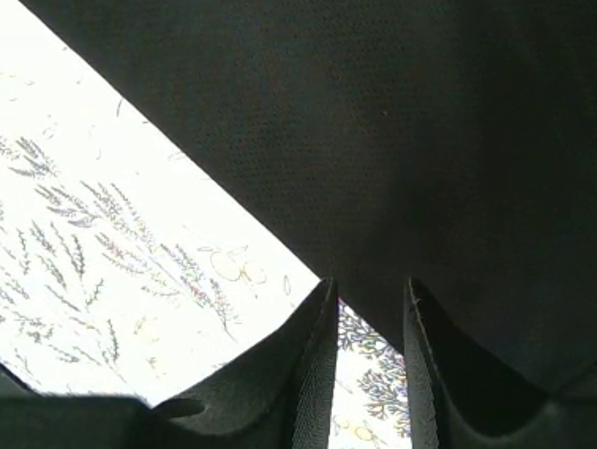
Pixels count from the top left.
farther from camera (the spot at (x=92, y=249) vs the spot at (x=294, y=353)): The spot at (x=92, y=249).
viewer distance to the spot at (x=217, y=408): 7.6 cm.
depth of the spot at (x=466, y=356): 9.4 cm.
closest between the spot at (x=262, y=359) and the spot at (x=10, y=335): The spot at (x=262, y=359).
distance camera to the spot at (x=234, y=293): 20.9 cm.
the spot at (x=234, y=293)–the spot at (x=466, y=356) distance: 12.4 cm.
